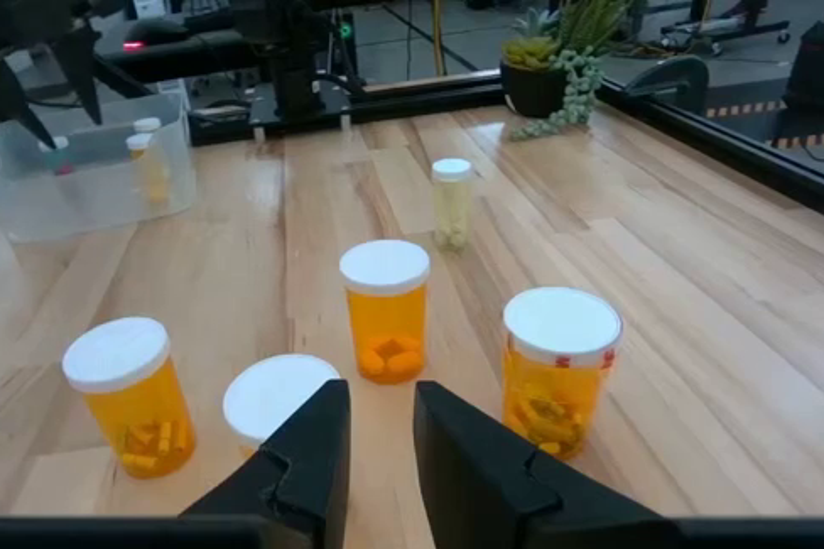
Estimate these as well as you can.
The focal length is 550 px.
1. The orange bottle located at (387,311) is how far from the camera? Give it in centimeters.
~27.1 cm
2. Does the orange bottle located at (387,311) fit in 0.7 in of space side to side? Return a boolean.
false
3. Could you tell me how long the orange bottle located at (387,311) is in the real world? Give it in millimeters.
~77 mm
